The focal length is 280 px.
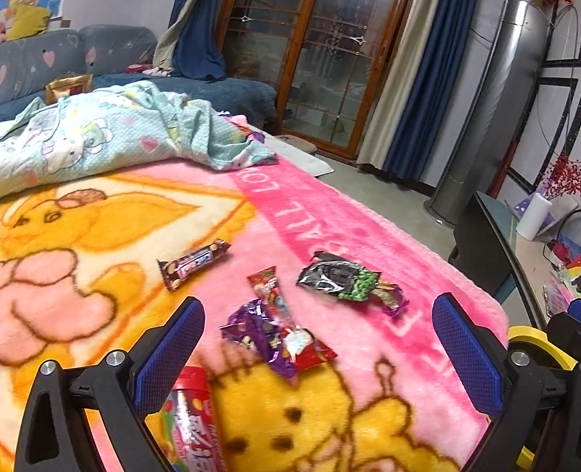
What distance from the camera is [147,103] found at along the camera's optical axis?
0.429 metres

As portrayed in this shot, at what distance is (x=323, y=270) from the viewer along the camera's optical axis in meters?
0.274

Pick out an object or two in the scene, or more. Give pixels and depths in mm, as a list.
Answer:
- red wrapper [278,298]: 228 mm
- brown chocolate bar wrapper [193,263]: 250 mm
- pink blanket [360,226]: 392 mm
- red-capped candy tube [193,429]: 122 mm
- pale blue quilt [89,140]: 333 mm
- purple wrapper [249,334]: 187 mm

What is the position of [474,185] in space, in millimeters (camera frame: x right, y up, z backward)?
(1275, 345, -1614)

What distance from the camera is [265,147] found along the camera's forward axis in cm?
50.3

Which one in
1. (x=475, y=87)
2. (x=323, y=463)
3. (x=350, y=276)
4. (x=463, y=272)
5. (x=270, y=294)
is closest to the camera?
(x=323, y=463)

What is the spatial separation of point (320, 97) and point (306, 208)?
89.13 inches

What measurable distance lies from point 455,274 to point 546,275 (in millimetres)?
726

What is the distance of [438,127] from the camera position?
1.775 metres

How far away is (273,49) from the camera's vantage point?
214.8 cm

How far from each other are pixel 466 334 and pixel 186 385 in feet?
0.497

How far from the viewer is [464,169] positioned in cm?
157.3

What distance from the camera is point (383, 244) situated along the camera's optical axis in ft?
1.211

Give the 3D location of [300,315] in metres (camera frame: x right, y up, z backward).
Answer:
(0.008, -0.071, -0.246)

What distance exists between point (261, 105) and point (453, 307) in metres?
2.202

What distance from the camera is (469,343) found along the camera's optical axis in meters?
0.073

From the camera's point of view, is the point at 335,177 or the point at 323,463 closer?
the point at 323,463

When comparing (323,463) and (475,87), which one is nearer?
(323,463)
